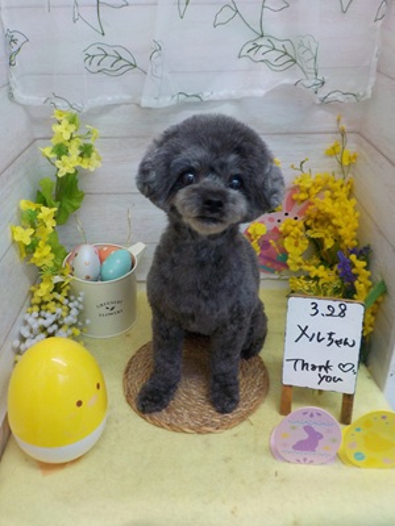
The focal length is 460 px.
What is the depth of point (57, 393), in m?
0.519
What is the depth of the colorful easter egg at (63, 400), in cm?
58.1
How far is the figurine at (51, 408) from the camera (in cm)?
58.1
